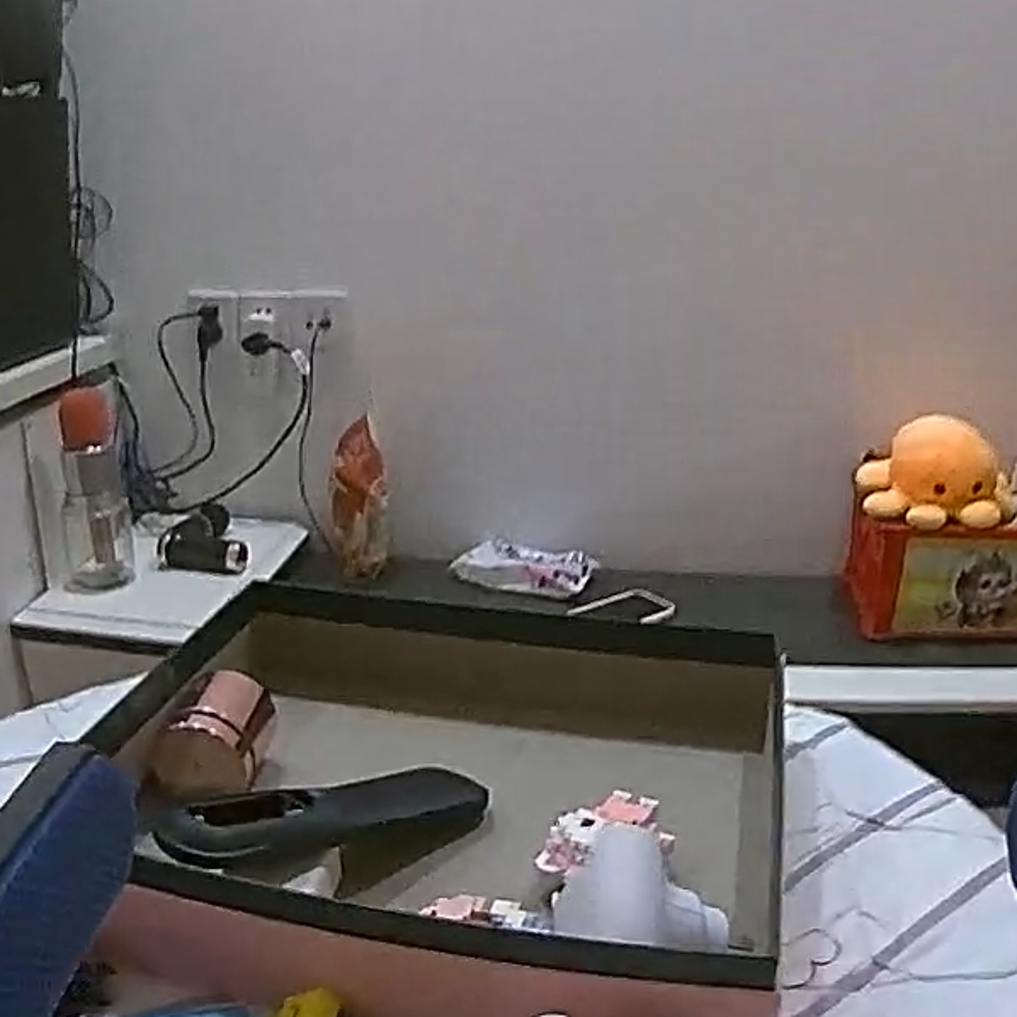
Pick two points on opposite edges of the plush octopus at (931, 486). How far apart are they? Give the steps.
True size ≈ 14.2 cm
Opposite edges: (931, 415), (931, 529)
Size in pixels = 529 − 415 = 114 px
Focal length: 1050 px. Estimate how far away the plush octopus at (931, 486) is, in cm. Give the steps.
Distance from the camera = focal length × true size ÷ size in pixels = 1050 × 14.2 ÷ 114 = 130.8 cm
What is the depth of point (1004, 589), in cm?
125.5
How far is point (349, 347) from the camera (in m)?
1.45
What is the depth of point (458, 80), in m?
1.34
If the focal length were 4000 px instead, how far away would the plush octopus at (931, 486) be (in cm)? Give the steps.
Distance from the camera = focal length × true size ÷ size in pixels = 4000 × 14.2 ÷ 114 = 498.2 cm
